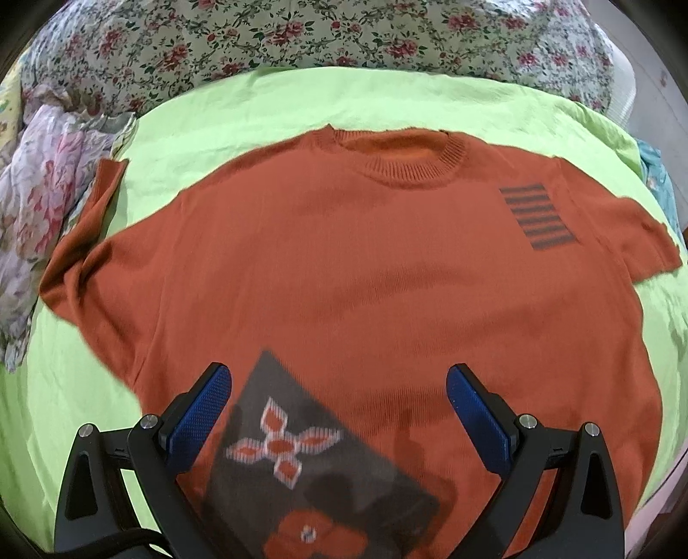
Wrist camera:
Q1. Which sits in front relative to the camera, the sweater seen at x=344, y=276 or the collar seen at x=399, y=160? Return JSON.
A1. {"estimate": "sweater"}

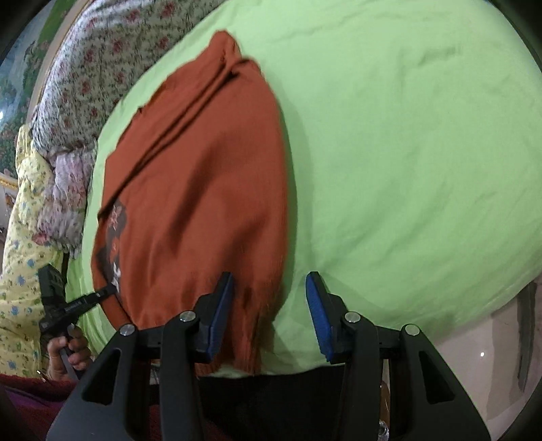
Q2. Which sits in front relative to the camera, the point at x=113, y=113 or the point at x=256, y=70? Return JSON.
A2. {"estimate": "point at x=256, y=70"}

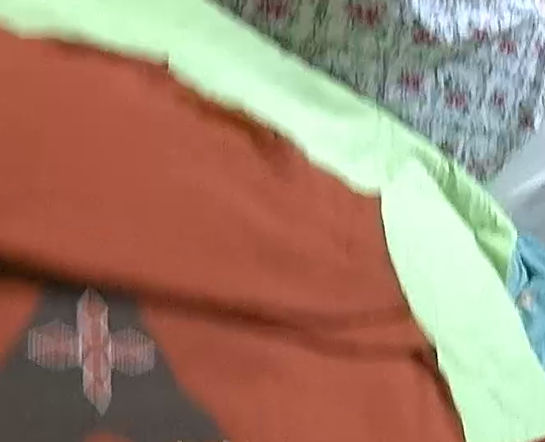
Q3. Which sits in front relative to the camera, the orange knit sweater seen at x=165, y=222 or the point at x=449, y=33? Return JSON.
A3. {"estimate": "orange knit sweater seen at x=165, y=222"}

